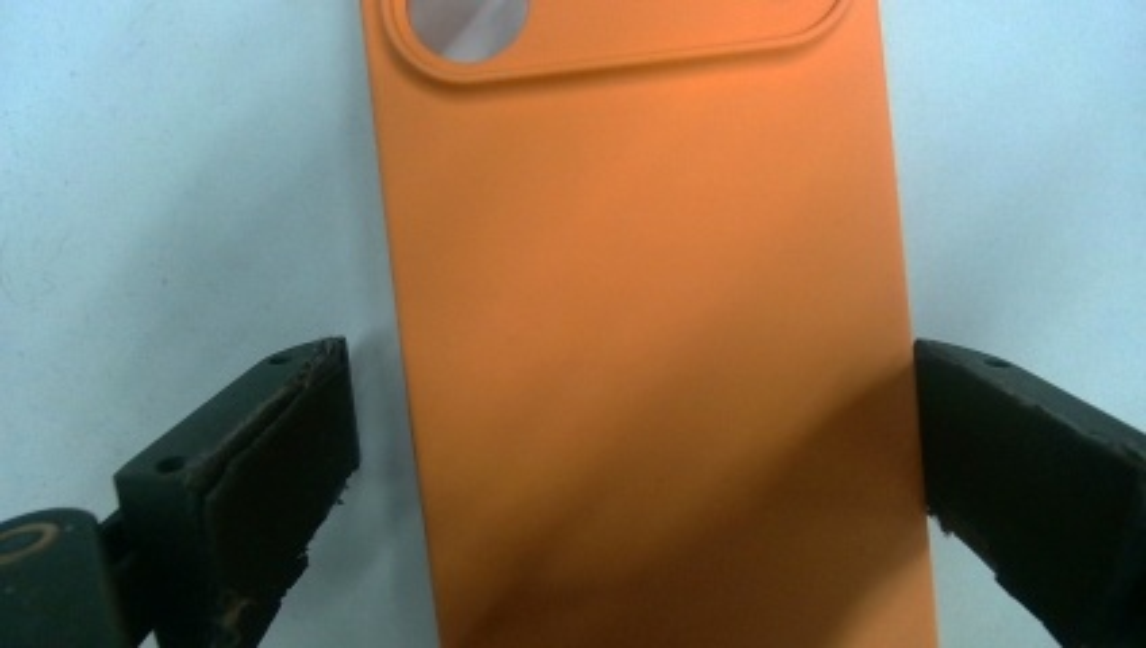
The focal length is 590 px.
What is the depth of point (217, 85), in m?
0.096
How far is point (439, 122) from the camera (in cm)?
8.3
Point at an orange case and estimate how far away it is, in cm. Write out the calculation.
Pixel: (641, 222)
Endpoints: (405, 344), (903, 301)
Apparent span = √((903 - 405)² + (344 - 301)²) = 500 px
Physical span ≈ 6.9 cm
Distance = focal length × physical span / apparent span = 590 × 6.9 / 500 = 8.1 cm
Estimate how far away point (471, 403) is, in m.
0.085
